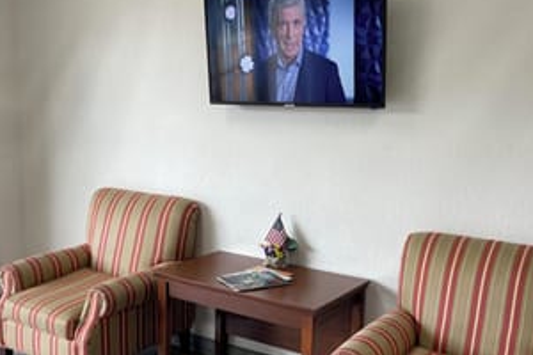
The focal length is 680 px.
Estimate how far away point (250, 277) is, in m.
3.152
